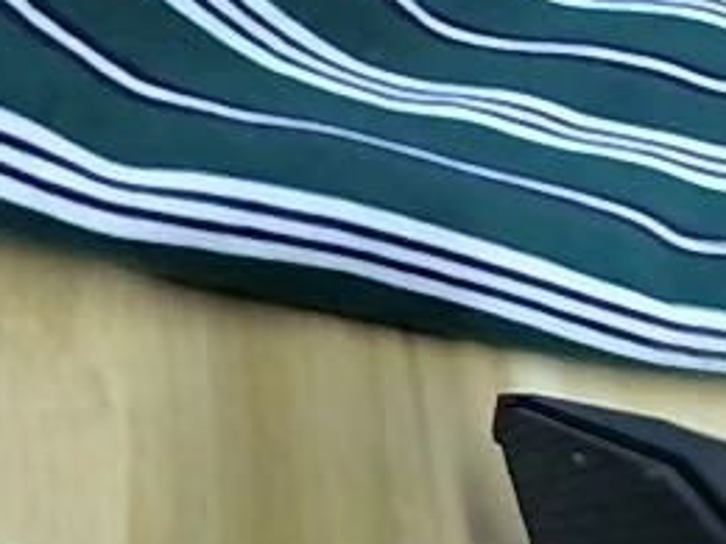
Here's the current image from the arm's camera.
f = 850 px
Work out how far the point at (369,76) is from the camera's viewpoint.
14.5 cm
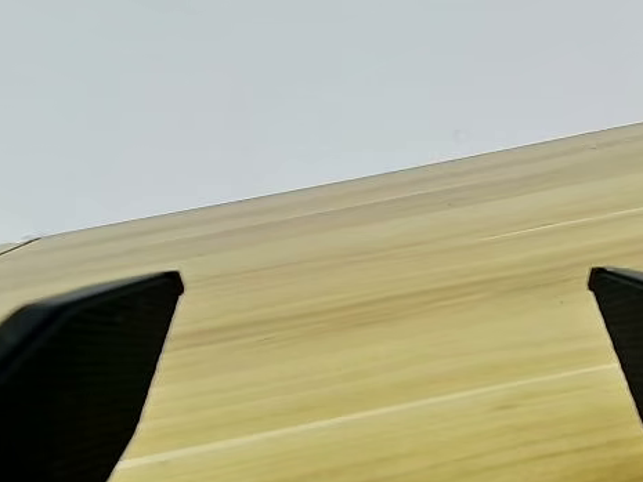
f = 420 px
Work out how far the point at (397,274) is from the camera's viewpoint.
32.1 cm
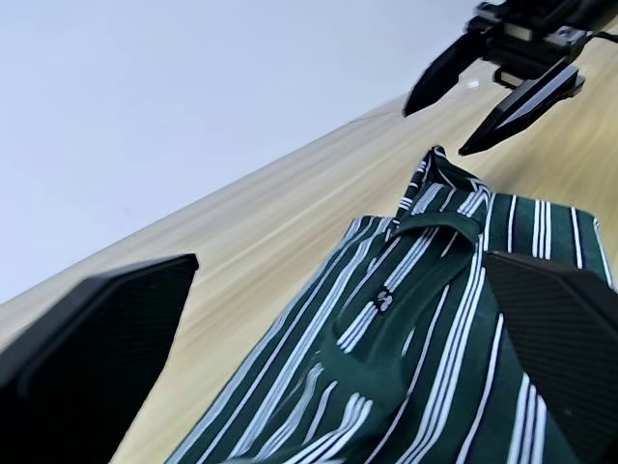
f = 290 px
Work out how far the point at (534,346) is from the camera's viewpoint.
7.1 cm
